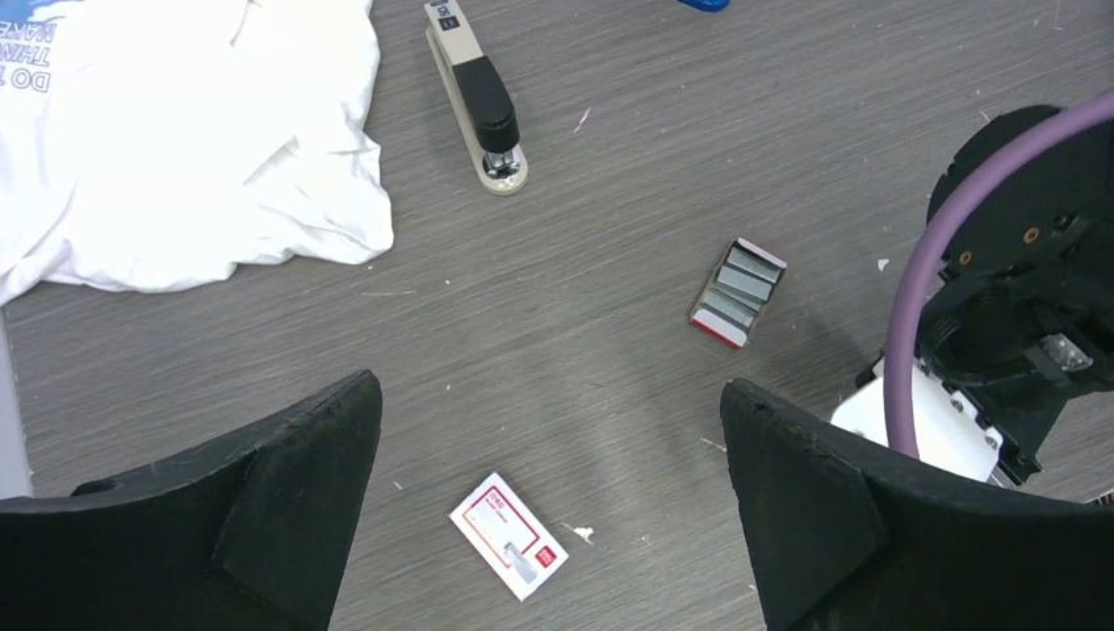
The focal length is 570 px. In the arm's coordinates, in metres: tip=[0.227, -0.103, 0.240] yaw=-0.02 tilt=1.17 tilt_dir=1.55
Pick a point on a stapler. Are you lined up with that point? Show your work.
Stapler: pixel (481, 104)
Going straight down, the gripper lands at: (548, 448)
Offset right in the image ≈ -0.043 m
Offset up in the image ≈ 0.203 m
Image right, in the arm's axes = (cos(yaw), sin(yaw)) = (cos(-0.02), sin(-0.02)) = (1.000, -0.020)
Image up, in the arm's axes = (-sin(yaw), cos(yaw)) = (0.020, 1.000)
Move = offset right · image right + offset up · image up = -0.043 · (1.000, -0.020) + 0.203 · (0.020, 1.000) = (-0.039, 0.204) m
Target = tip + move = (0.227, -0.103) + (-0.039, 0.204) = (0.188, 0.101) m
Distance to move = √((-0.039)² + 0.204²) = 0.208 m
Lined up (within 0.02 m)? 0.208 ≥ 0.02, so no
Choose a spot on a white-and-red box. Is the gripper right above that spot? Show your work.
White-and-red box: pixel (493, 518)
Going straight down, the gripper lands at: (548, 448)
Offset right in the image ≈ -0.034 m
Offset up in the image ≈ -0.043 m
Image right, in the arm's axes = (cos(yaw), sin(yaw)) = (cos(-0.02), sin(-0.02)) = (1.000, -0.020)
Image up, in the arm's axes = (-sin(yaw), cos(yaw)) = (0.020, 1.000)
Move = offset right · image right + offset up · image up = -0.034 · (1.000, -0.020) + (-0.043) · (0.020, 1.000) = (-0.035, -0.042) m
Target = tip + move = (0.227, -0.103) + (-0.035, -0.042) = (0.192, -0.145) m
Distance to move = √((-0.035)² + (-0.042)²) = 0.055 m
Lined up (within 0.02 m)? 0.055 ≥ 0.02, so no
